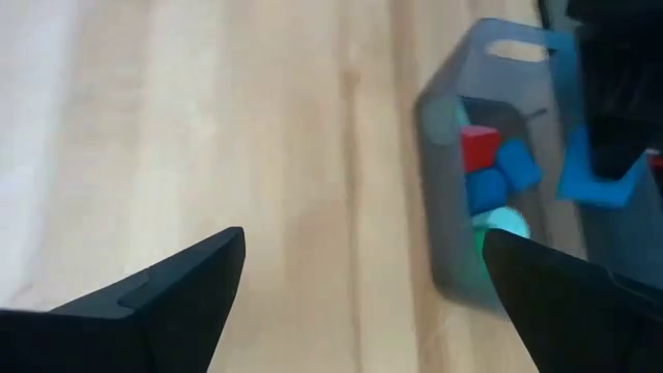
Prompt: Is the blue block at pixel (x=514, y=162) placed to the right of the hand? Format: JSON
Response: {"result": true}

Prompt: Hey, the gripper's getting a bit close to the red block at pixel (x=482, y=139) — which way should it scoot sideways to back off? Format: JSON
Response: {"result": "left"}

Prompt: Which direction, right or left, takes the gripper farther from the grey bin at pixel (x=519, y=96)? Format: JSON
Response: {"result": "left"}

Prompt: Say the robot moves its gripper 10 cm forward in the direction it's pointing. Would the fingertips end up past where they'd be level with the red block at pixel (x=482, y=139)? Format: JSON
Response: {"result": false}

